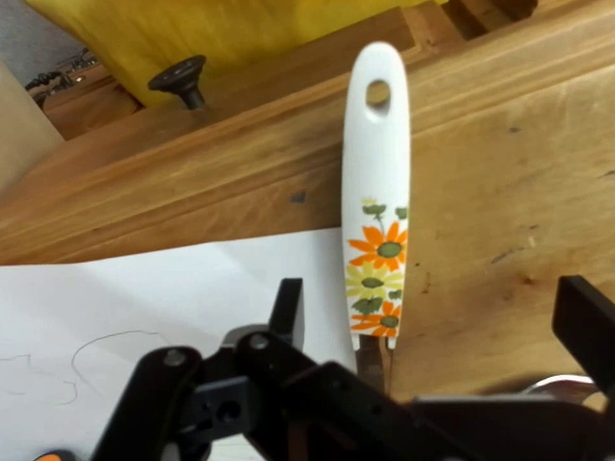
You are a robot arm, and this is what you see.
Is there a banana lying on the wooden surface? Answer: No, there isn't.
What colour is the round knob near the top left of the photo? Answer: The knob is black or very dark.
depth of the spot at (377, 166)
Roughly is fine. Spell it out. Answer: thirteen centimetres
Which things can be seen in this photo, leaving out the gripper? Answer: There is a white handle decorated with flowers, a sheet of white paper with faint lines drawn on it, a wooden surface, a dark knob, some yellow material and part of a shiny round metal object.
